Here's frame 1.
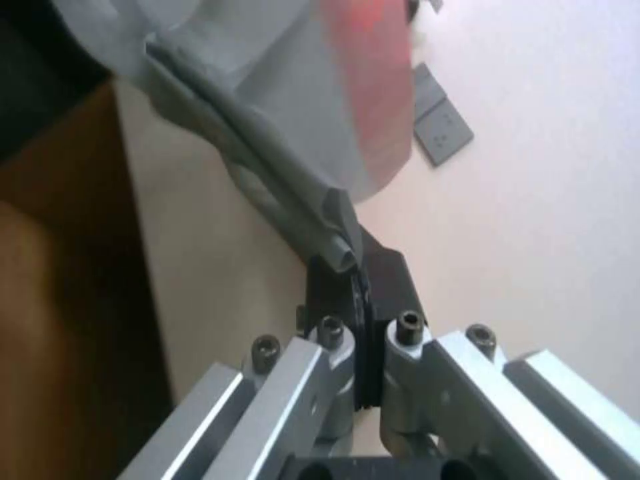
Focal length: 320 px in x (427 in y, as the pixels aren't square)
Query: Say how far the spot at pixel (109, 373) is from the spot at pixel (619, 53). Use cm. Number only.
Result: 100.1
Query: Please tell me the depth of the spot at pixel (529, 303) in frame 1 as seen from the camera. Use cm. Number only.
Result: 52.7
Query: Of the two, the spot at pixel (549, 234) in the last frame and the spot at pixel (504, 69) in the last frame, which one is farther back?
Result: spot at pixel (504, 69) in the last frame
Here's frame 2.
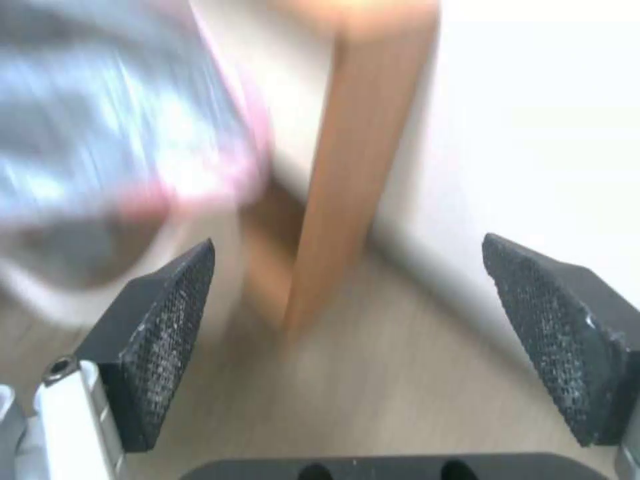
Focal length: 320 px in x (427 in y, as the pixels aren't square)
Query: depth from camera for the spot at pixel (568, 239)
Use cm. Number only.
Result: 54.6
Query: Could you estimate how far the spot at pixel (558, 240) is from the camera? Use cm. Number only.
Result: 55.4
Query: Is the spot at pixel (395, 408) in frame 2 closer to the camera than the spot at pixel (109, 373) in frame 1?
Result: No.
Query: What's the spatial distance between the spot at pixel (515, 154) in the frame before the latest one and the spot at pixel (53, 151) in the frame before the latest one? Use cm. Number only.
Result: 76.1
